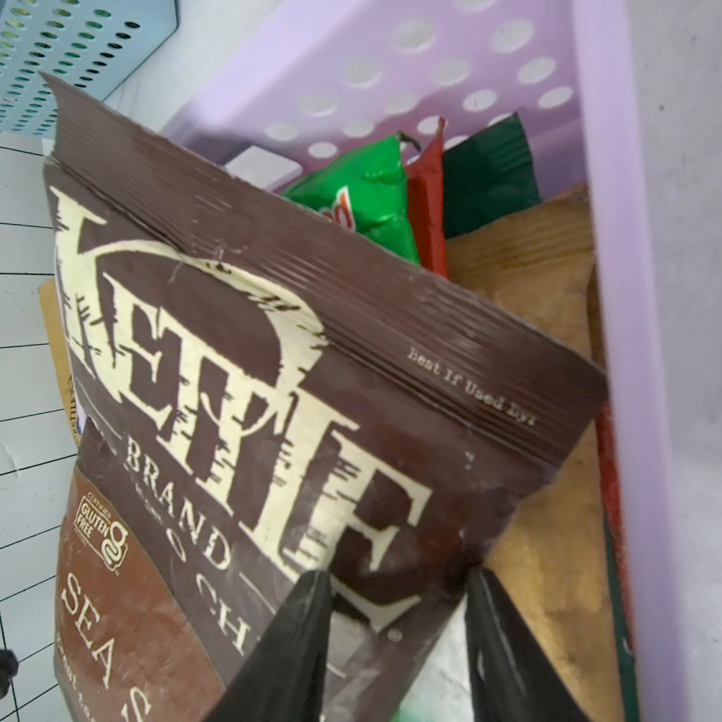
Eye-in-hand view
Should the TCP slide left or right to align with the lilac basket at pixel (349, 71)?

left

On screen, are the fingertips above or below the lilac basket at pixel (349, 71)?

below

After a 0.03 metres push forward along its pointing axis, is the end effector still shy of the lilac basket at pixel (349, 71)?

yes

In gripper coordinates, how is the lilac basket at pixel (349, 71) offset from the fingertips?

left: 0.012 metres, then up: 0.102 metres, then forward: 0.048 metres

